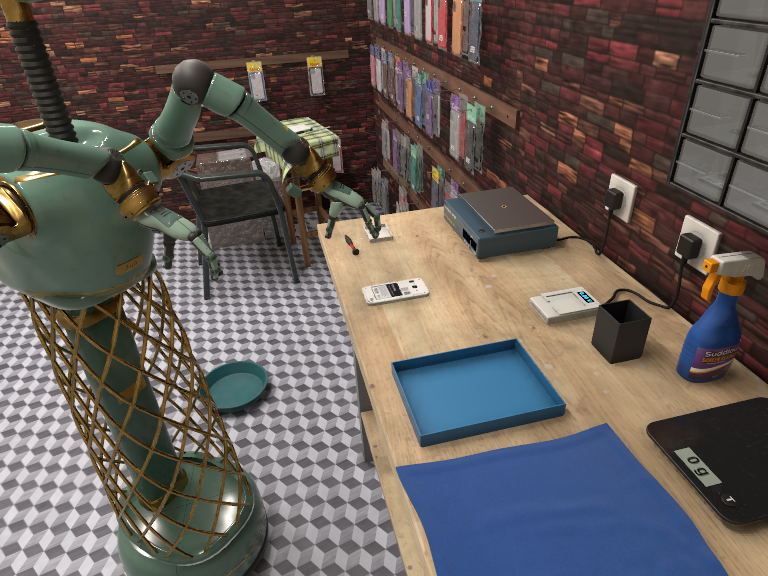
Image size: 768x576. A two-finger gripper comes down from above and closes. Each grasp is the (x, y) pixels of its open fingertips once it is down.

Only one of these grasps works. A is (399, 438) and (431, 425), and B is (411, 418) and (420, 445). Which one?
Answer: A

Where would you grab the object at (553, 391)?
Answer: [[489, 416], [503, 438]]

